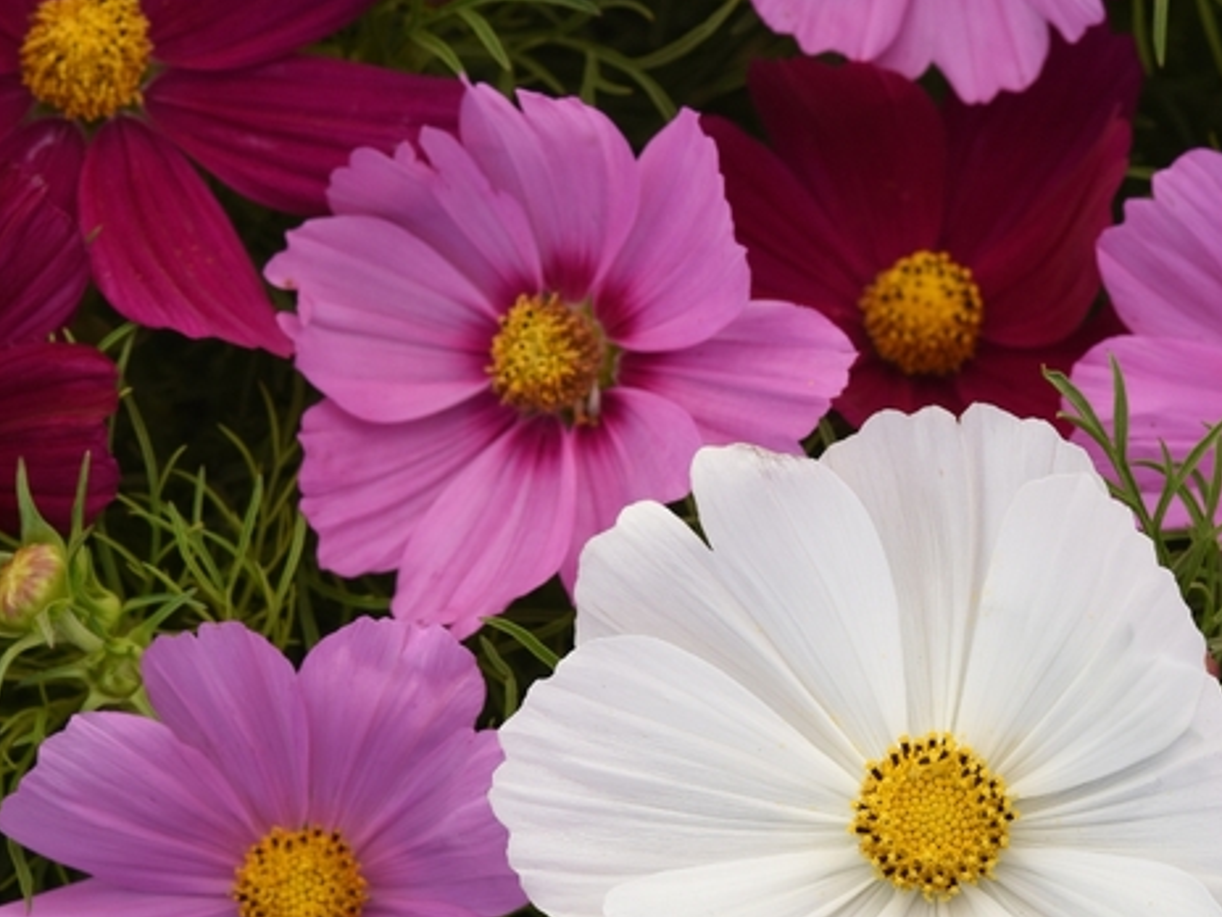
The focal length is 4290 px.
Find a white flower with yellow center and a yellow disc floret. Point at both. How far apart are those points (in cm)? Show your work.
White flower with yellow center: at (896, 778), depth ≈ 45.0 cm
Yellow disc floret: at (933, 815), depth ≈ 44.7 cm
Difference across the image ≈ 0.5 cm
Depth difference = 45.0 - 44.7 = 0.3 cm
Straight-line distance = sqrt(difference across the image^2 + depth difference^2) = sqrt(0.5^2 + 0.3^2) = 0.6 cm
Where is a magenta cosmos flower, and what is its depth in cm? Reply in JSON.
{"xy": [275, 915], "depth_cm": 48.7}
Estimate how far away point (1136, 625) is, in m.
0.437
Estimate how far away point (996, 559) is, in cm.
44.6
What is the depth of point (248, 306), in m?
0.492
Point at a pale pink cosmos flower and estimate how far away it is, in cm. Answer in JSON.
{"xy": [530, 346], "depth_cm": 49.6}
